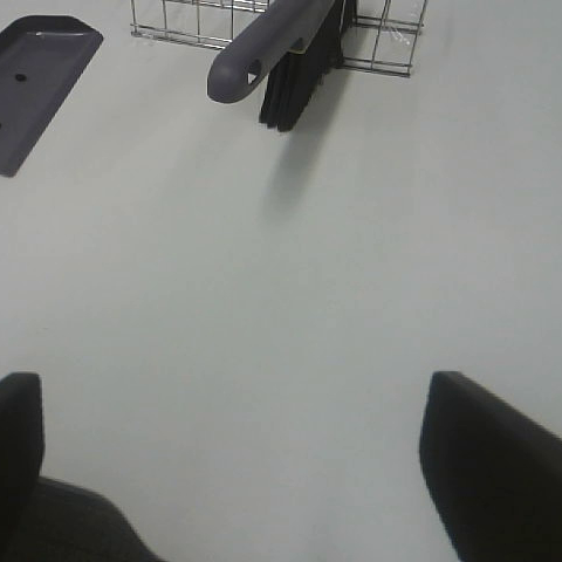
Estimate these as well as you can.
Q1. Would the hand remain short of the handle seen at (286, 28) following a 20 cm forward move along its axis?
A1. yes

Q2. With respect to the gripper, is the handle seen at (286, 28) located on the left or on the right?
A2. right

